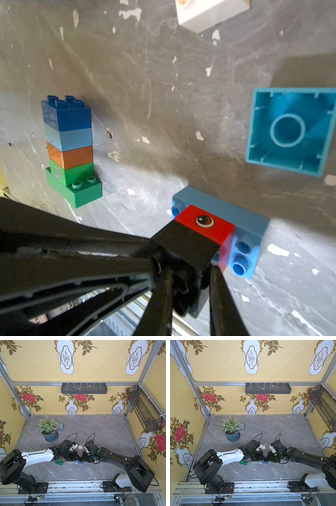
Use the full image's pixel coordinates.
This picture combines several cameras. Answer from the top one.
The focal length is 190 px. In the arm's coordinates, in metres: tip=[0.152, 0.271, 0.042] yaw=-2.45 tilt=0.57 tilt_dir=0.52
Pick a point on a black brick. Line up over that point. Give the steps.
Black brick: at (186, 247)
Spot straight below the gripper: (188, 276)
Error right in the picture ≈ -0.002 m
Error up in the picture ≈ 0.017 m
Picture right, in the arm's axes = (cos(yaw), sin(yaw)) = (cos(-2.45), sin(-2.45)) = (-0.770, -0.638)
Picture up, in the arm's axes = (-sin(yaw), cos(yaw)) = (0.638, -0.770)
Move = error right × picture right + error up × picture up = -0.002 × (-0.770, -0.638) + 0.017 × (0.638, -0.770) = (0.012, -0.012) m
New position = tip + move = (0.152, 0.271) + (0.012, -0.012) = (0.164, 0.259) m
Distance to move = √(0.012² + (-0.012)²) = 0.017 m
Lined up already (within 0.02 m)? 0.017 < 0.02, so yes
